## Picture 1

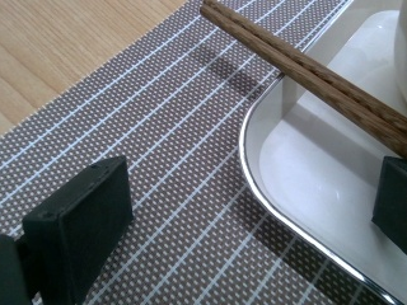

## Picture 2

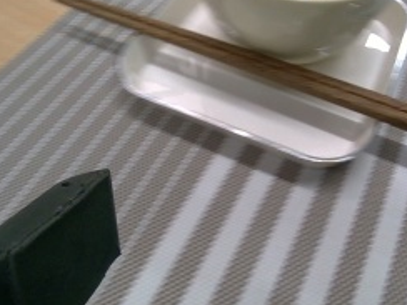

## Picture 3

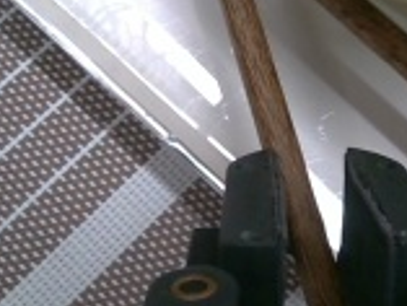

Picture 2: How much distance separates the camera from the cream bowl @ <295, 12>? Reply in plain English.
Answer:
Somewhere near 6.5 inches.
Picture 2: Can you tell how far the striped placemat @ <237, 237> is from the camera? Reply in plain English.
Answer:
Around 6.7 inches.
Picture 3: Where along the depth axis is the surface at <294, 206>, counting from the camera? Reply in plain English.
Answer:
It's roughly 3.7 inches from the lens.
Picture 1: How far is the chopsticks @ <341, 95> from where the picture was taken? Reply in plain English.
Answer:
Around 3.3 inches.
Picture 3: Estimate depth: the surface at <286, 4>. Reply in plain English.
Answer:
The camera is 5.6 inches from the surface at <286, 4>.
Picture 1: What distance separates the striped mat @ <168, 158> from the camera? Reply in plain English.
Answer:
The striped mat @ <168, 158> sits about 4.4 inches away.
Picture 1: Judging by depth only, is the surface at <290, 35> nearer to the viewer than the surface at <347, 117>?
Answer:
no
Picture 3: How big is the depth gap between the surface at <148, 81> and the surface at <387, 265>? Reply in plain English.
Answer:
The surface at <148, 81> is 2.6 inches farther back.
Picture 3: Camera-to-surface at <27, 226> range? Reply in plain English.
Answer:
Close to 5.2 inches.
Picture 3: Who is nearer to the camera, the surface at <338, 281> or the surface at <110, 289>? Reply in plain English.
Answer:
It looks like the surface at <338, 281> is nearer.
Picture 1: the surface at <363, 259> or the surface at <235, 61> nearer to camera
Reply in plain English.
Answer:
The surface at <363, 259>, by the look of it.
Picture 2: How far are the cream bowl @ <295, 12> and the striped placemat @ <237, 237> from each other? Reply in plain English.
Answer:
Just about 4.3 inches.
